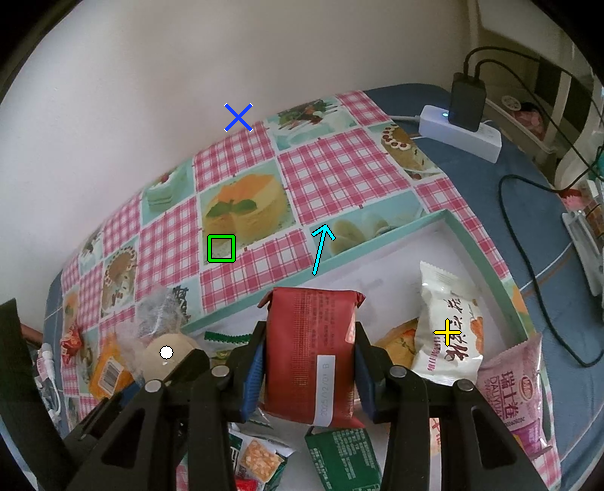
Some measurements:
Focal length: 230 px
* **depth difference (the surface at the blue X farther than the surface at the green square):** 7 centimeters
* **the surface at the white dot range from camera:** 15 centimeters
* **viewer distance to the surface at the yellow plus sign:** 12 centimeters
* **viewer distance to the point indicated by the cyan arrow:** 22 centimeters
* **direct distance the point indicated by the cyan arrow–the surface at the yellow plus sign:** 14 centimeters
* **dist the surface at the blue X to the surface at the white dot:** 35 centimeters
